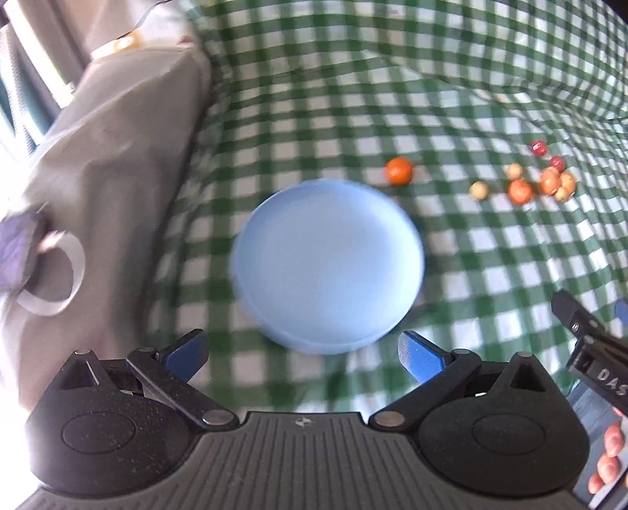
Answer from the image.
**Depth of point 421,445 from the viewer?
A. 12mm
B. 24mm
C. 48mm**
C

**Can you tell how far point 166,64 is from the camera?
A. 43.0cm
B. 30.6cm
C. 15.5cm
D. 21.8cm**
B

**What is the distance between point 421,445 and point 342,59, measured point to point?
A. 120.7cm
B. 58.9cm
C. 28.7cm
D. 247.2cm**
B

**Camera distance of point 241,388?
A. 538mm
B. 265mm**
B

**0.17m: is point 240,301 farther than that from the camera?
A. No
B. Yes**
B

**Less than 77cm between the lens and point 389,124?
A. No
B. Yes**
B

